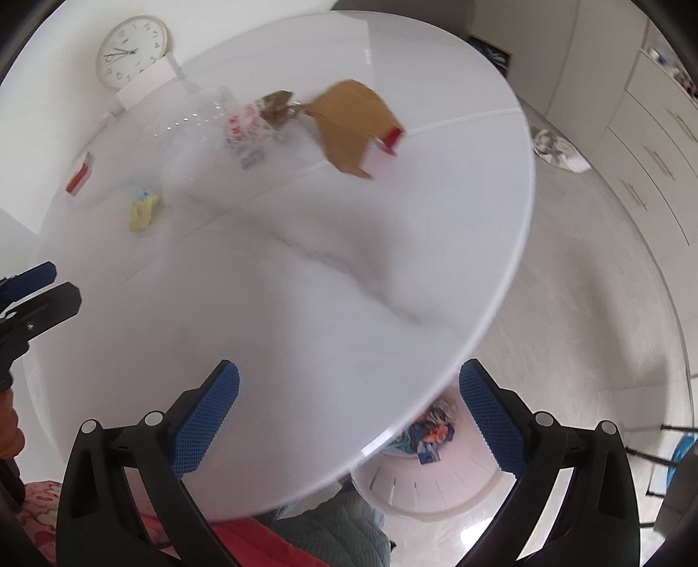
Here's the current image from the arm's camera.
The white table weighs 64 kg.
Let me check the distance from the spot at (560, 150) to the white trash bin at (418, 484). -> 1.609 meters.
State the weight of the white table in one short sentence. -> The white table weighs 64 kg.
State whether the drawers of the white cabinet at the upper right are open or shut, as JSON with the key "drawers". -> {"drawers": "shut"}
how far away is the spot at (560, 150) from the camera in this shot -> 0.965 meters.
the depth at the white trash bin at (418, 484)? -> 0.382 meters.
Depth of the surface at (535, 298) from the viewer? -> 0.834 meters.
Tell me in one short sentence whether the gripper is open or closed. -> The gripper is open.
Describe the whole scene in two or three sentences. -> A gripper is held over a white, marble-look table with a few pieces of litter on it, including a brown piece of cardboard or paper and some clear plastic. A round clock stands near the far left side, and a pale basket holding colourful items sits on the floor below the table's edge. White cabinets with drawers line the right side of the room.
